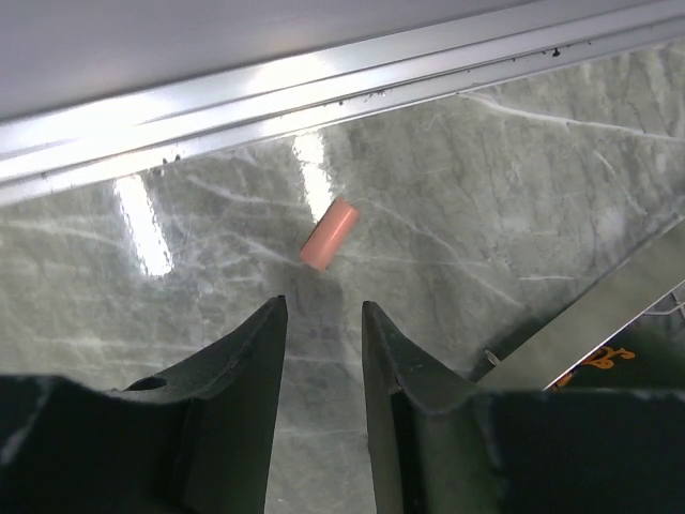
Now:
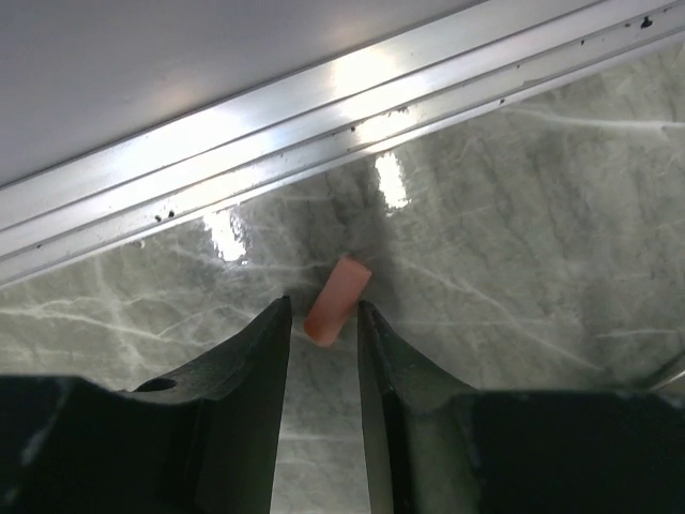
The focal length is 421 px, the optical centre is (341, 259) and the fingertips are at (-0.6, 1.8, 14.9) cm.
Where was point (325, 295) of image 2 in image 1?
[320, 231]
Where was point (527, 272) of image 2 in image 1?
[472, 223]
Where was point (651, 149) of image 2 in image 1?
[559, 137]
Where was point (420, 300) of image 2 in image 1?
[391, 239]
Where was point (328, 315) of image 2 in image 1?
[321, 248]
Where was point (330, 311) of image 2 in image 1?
[323, 245]
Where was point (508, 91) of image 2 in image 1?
[462, 87]
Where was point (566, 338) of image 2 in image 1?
[498, 279]
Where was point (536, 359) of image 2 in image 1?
[476, 295]
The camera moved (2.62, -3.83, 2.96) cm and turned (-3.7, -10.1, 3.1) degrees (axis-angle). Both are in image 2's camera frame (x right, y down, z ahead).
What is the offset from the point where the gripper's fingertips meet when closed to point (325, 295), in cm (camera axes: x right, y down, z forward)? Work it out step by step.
Match in image 1: (320, 231)
Lens distortion: small
Corrected for the turn = (320, 231) rotated by (3.7, 10.1, -3.1) degrees = (392, 202)
Disparity in y = 202 − 295 = -93 px
Pixels from centre = 202 − 259 = -57 px
Depth = (focal length × move down − pixels from centre × move ahead) / disparity = (421 × (-3.83) − (-57) × 2.96) / (-93) = (-1612.43 − (-168.72)) / (-93) = -1443.71 / (-93) = 15.5 cm
Right of the camera = (x − centre x) × depth / focal length = (325 − 341) × 15.5 / 421 = -0.6 cm
Down from the camera = (y − centre y) × depth / focal length = (295 − 259) × 15.5 / 421 = 1.3 cm
From the fingertips = (right, down, depth) − fingertips = (-0.6, 1.3, 15.5) − (-0.6, 1.8, 14.9) = (0.0, -0.5, 0.6) cm
Between the fingers? maybe
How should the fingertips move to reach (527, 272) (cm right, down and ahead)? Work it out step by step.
Match in image 1: (472, 223)
Lens distortion: small
Corrected for the turn = (472, 223) rotated by (3.7, 10.1, -3.1) degrees = (557, 182)
Disparity in y = 182 − 272 = -90 px
Pixels from centre = 182 − 259 = -77 px
Depth = (focal length × move down − pixels from centre × move ahead) / disparity = (421 × (-3.83) − (-77) × 2.96) / (-90) = (-1612.43 − (-227.92)) / (-90) = -1384.51 / (-90) = 15.4 cm
Right of the camera = (x − centre x) × depth / focal length = (527 − 341) × 15.4 / 421 = 6.8 cm
Down from the camera = (y − centre y) × depth / focal length = (272 − 259) × 15.4 / 421 = 0.5 cm
From the fingertips = (right, down, depth) − fingertips = (6.8, 0.5, 15.4) − (-0.6, 1.8, 14.9) = (7.4, -1.3, 0.5) cm
Between the fingers? no
